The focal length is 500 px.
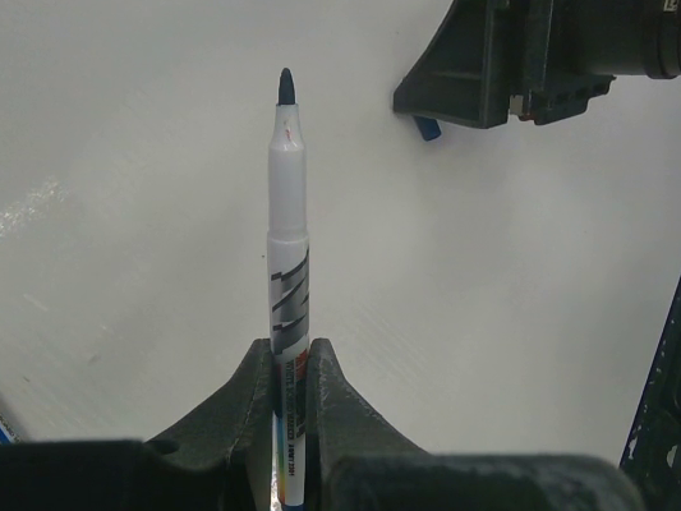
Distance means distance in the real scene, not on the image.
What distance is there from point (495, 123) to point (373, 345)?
127mm

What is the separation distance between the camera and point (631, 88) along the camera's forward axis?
45.8 centimetres

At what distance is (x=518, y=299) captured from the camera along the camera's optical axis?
1.046 ft

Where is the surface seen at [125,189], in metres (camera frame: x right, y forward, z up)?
(-0.096, 0.219, 0.029)

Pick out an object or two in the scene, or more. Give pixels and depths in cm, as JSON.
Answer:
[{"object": "dark-blue-tipped pen", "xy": [288, 211], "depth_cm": 11.3}]

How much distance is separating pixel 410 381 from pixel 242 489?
0.663 ft

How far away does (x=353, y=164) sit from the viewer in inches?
11.17

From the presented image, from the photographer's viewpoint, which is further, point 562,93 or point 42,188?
point 562,93

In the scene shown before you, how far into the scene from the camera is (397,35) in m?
0.329

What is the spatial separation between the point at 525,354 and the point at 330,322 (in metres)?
0.136

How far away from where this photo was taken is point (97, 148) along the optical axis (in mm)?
217

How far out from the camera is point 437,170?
0.314 m

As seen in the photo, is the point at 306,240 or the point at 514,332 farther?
the point at 514,332

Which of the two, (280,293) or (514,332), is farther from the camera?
(514,332)

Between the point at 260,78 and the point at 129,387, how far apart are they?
0.560ft

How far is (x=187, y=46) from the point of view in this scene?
252 mm

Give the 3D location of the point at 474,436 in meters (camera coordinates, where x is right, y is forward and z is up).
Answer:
(0.074, 0.275, -0.100)

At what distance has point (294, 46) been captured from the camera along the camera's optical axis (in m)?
0.285
